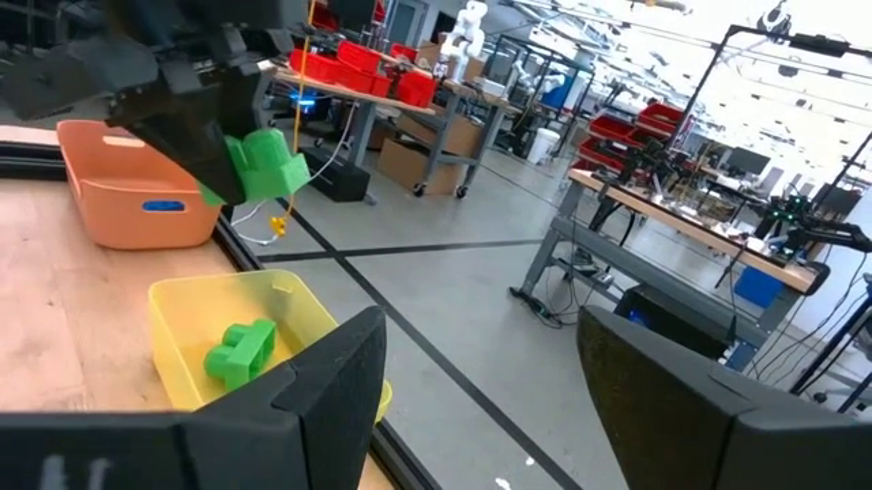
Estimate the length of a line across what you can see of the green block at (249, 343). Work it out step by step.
Physical size: about 6.2 cm
Edges: (221, 378), (268, 320)
Apparent size = sqrt((268 - 221)^2 + (378 - 320)^2) = 75 px
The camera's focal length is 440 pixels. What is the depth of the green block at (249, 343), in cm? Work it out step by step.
Distance = focal length * physical size / apparent size = 440 * 6.2 / 75 = 36.4 cm
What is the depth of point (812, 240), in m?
2.081
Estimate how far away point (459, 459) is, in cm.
144.4
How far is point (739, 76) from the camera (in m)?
3.435
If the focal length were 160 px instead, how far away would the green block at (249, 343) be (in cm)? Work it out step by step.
Distance = focal length * physical size / apparent size = 160 * 6.2 / 75 = 13.2 cm
